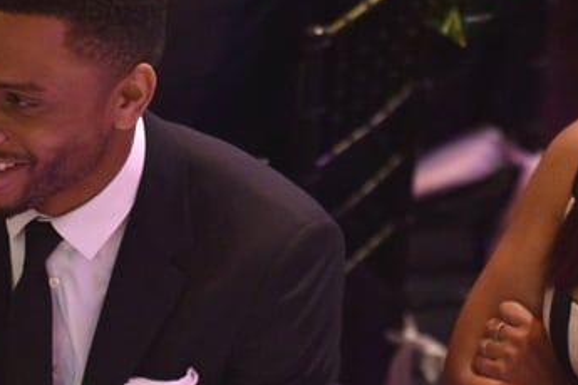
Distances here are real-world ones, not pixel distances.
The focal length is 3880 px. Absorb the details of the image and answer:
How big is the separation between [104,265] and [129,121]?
0.23 meters

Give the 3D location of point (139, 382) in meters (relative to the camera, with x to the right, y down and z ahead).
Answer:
(-0.20, 0.26, 5.22)

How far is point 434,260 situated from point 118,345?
5.10m

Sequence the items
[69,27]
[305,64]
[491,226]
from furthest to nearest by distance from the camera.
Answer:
[491,226] > [305,64] > [69,27]

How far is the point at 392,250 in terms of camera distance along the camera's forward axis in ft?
25.3

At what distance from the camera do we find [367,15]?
6.68 metres

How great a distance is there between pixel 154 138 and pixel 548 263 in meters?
0.64

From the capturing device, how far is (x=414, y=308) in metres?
9.60

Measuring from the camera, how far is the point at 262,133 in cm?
717

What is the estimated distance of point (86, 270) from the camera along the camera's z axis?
5227 mm

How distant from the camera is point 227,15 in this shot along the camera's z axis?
6.80 m

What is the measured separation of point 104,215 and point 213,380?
0.94 feet

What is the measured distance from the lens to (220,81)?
686 cm

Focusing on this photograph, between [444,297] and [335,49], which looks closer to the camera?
[335,49]

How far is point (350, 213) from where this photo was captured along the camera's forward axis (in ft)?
24.2

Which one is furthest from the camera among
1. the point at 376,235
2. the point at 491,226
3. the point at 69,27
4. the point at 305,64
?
the point at 491,226

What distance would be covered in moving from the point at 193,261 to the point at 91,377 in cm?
21

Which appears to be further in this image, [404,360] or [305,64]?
[404,360]

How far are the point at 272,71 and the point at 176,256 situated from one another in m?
1.95

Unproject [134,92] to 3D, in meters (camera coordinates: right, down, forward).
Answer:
(-0.20, -0.13, 5.07)

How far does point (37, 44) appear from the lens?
487 centimetres

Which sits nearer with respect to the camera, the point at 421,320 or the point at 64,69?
the point at 64,69

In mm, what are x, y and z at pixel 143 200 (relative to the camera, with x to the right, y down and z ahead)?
(-195, 10, 5191)
